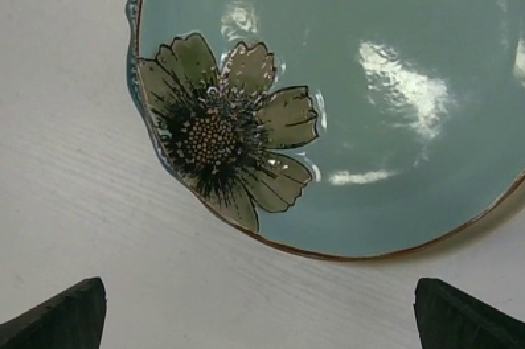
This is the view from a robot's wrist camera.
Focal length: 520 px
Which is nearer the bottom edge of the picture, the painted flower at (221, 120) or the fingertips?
The fingertips
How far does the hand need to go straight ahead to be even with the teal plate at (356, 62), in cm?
12.8
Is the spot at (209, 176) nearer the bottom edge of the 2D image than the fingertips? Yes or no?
No
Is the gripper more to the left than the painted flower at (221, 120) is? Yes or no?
No
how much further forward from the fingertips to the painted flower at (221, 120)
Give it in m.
0.121
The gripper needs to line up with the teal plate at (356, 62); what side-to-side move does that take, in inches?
1.8 right
